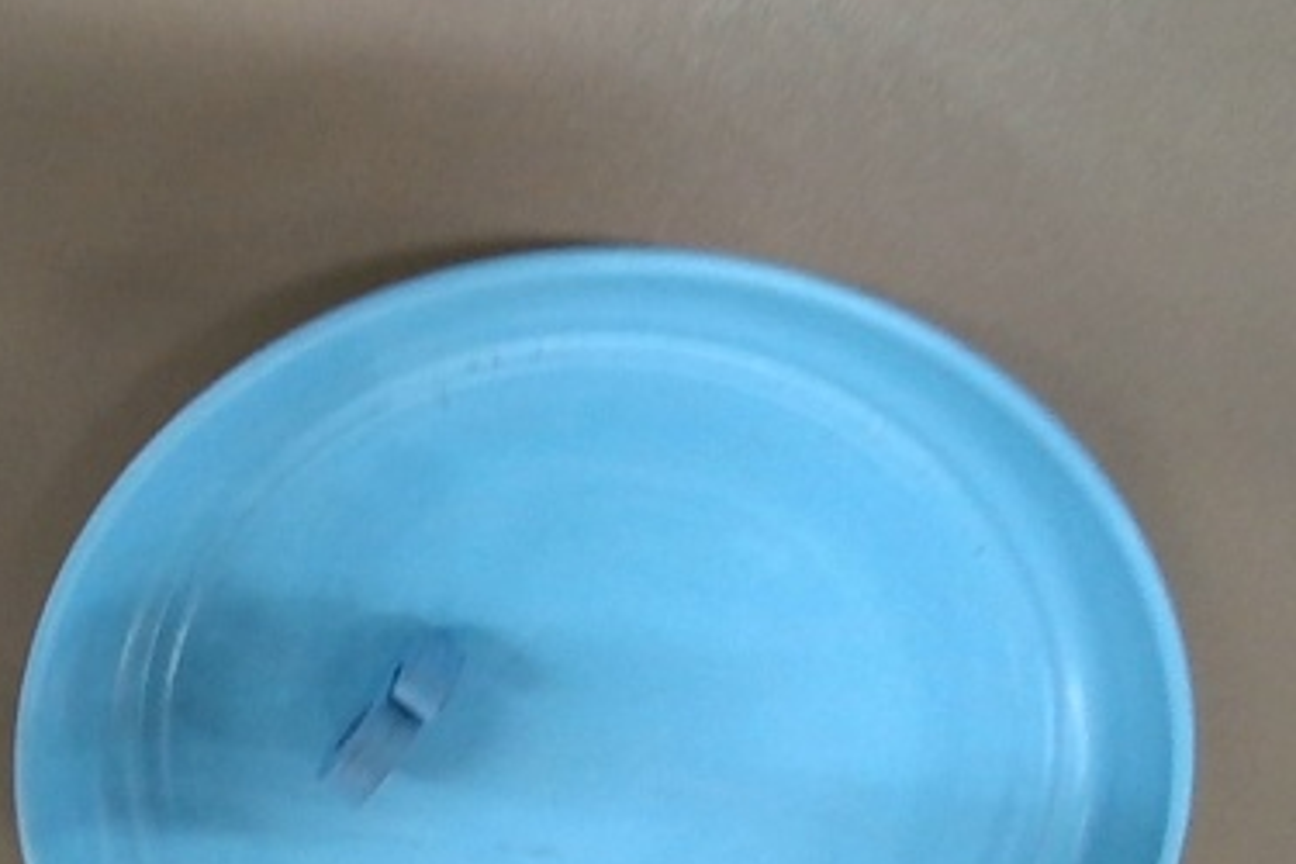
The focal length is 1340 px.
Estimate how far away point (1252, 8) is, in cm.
20.0
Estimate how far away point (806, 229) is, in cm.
21.3
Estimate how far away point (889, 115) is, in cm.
20.6
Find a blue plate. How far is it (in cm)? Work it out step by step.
Position in the image: (793, 755)
Edge pixels: (53, 594), (1182, 814)
Apparent size = sqrt((1182 - 53)**2 + (814 - 594)**2) = 1150 px
True size ~ 18.9 cm
Depth = focal length * true size / apparent size = 1340 * 18.9 / 1150 = 22.0 cm
